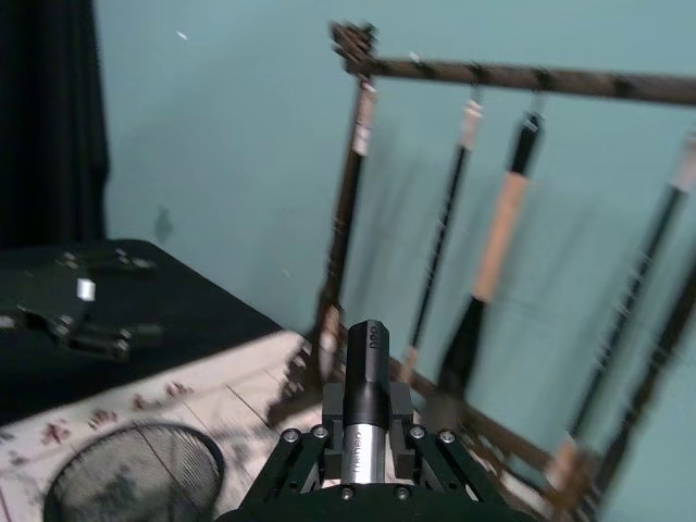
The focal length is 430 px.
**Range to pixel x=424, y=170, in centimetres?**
Around 42.4 centimetres.

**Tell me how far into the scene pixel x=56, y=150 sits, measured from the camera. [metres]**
Around 0.795 metres.

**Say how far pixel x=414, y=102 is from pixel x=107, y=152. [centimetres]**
Around 65.9 centimetres.

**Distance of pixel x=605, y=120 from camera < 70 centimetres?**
Yes.

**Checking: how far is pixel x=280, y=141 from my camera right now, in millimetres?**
Around 538 millimetres.

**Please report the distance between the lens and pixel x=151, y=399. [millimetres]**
Around 394 millimetres.

